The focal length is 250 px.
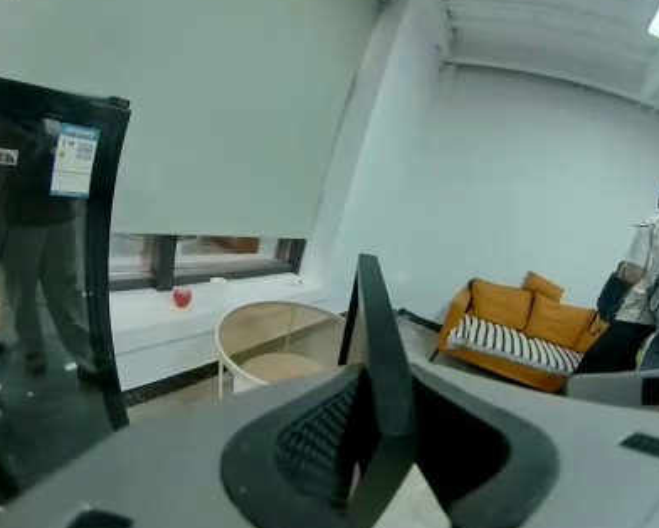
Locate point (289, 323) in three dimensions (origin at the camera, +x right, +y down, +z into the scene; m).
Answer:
(-0.196, 0.292, 1.262)

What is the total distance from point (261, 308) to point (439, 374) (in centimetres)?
115.0

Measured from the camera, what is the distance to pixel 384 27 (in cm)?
134.4

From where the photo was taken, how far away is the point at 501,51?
157.2cm

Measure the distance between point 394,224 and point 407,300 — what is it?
748 mm

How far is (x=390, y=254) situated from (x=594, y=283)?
6.155 ft

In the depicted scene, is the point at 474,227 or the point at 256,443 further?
the point at 474,227

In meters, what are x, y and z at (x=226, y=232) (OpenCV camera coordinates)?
(-0.506, -0.146, 1.237)

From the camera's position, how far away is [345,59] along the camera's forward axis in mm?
1342

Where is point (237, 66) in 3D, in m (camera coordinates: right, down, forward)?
(-0.435, -0.841, 0.933)

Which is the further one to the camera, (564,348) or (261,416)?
(564,348)

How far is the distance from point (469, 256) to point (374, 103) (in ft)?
4.925

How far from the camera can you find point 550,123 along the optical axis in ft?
4.941

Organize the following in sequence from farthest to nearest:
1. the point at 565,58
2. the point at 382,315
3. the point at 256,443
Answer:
1. the point at 565,58
2. the point at 382,315
3. the point at 256,443

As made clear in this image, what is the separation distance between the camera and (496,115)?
1763 millimetres

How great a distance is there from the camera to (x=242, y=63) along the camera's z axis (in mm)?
940

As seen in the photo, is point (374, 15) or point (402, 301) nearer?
point (374, 15)

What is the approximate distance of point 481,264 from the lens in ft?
6.483

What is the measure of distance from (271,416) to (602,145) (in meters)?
2.791

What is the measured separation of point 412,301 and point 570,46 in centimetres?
280.3

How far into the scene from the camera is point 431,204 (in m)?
2.173

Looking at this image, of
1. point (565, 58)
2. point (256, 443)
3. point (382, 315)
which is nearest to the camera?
point (256, 443)

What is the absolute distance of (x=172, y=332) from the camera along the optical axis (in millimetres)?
967
